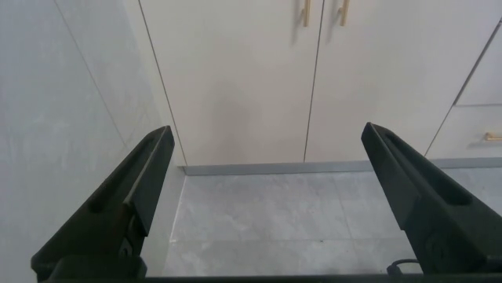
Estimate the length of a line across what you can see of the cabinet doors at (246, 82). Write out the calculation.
True span ≈ 39.0 cm
Opposite edges: (164, 82), (313, 82)
Span in the image = 313 − 164 = 149 px
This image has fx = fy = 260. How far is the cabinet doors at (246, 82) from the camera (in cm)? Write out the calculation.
Depth = focal length × true span / span in the image = 260 × 39.0 / 149 = 68.1 cm
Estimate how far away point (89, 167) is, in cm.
44.2
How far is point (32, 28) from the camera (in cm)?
35.1
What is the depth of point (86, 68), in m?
0.443
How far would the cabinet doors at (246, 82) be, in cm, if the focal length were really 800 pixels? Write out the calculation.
Depth = focal length × true span / span in the image = 800 × 39.0 / 149 = 209.4 cm
